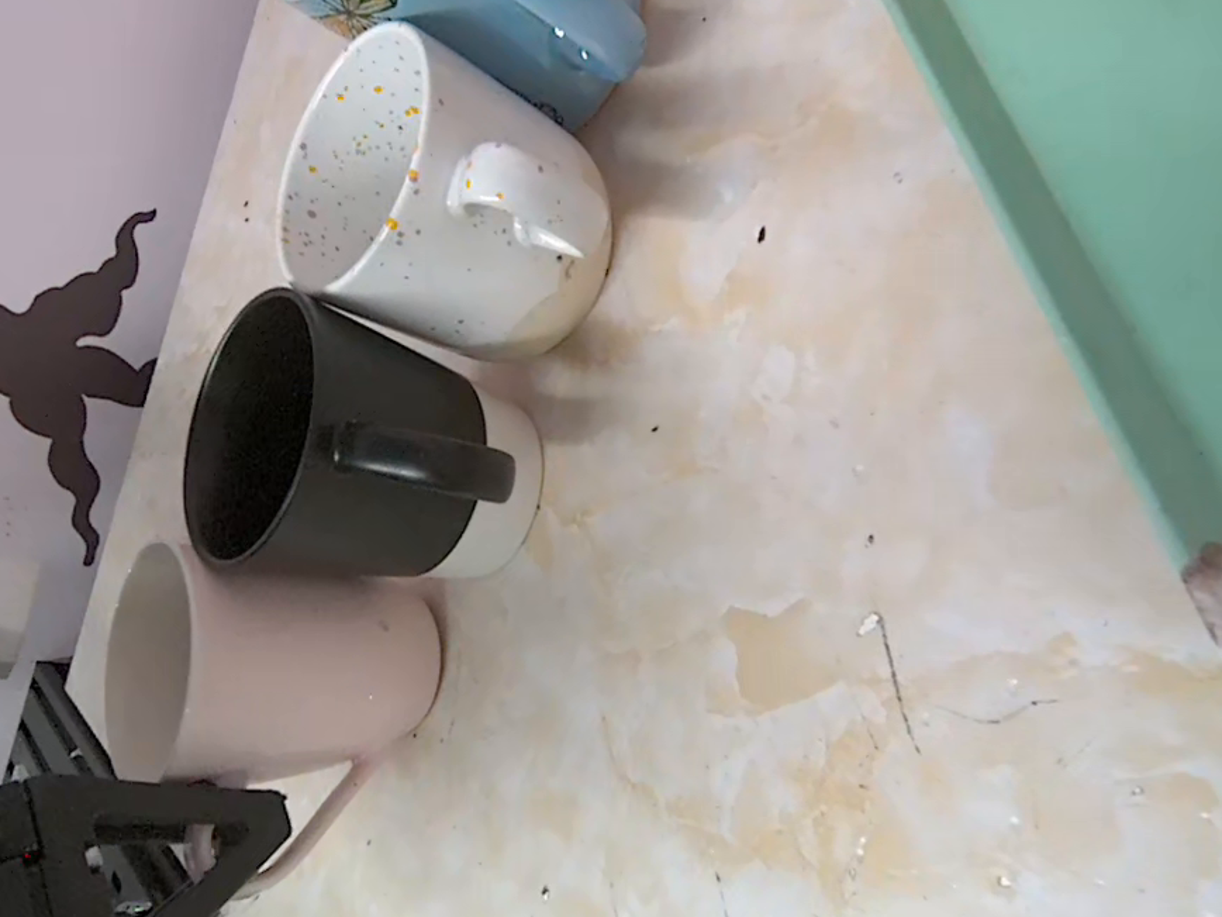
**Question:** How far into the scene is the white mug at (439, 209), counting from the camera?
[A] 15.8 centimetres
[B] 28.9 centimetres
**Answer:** [B] 28.9 centimetres

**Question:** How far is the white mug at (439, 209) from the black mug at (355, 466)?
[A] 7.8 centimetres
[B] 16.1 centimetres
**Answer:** [A] 7.8 centimetres

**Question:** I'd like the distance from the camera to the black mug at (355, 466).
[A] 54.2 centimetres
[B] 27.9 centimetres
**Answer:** [B] 27.9 centimetres

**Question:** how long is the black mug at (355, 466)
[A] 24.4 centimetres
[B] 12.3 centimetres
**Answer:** [B] 12.3 centimetres

